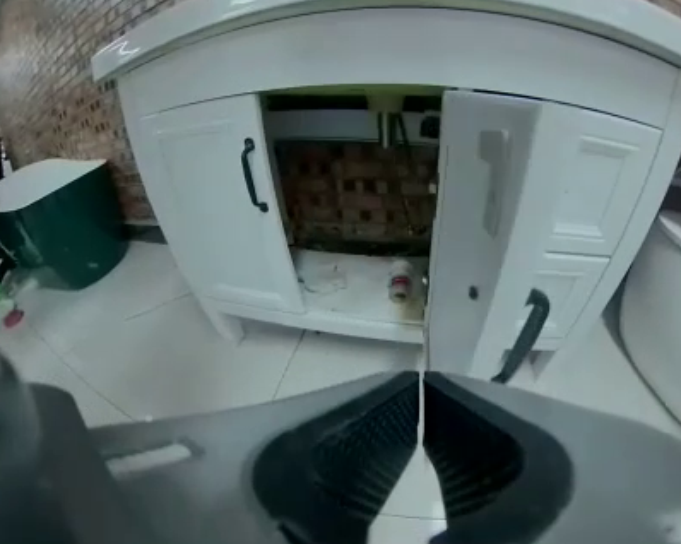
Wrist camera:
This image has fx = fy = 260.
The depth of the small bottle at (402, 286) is 58.1 centimetres.
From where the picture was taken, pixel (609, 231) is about 25.9 centimetres away.
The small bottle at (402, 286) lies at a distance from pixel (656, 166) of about 53.9 centimetres.
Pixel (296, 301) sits 60.1 centimetres from the camera.
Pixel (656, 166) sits 16.8 centimetres from the camera.
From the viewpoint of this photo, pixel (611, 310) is 59.0 centimetres away.
